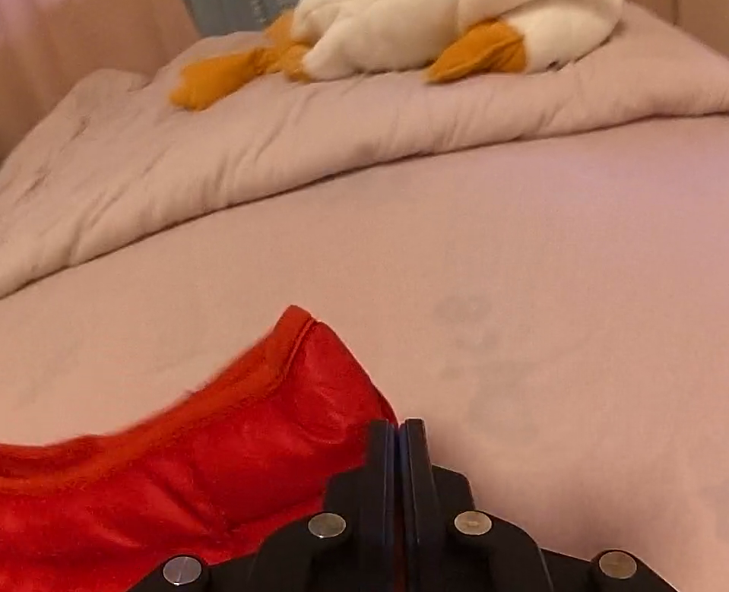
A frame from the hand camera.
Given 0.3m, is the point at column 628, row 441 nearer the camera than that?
Yes.

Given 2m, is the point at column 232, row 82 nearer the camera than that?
Yes.

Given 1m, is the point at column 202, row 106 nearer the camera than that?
Yes.

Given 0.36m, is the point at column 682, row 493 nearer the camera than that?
Yes.

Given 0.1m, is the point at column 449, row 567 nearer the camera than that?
Yes.

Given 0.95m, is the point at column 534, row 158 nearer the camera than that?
Yes.

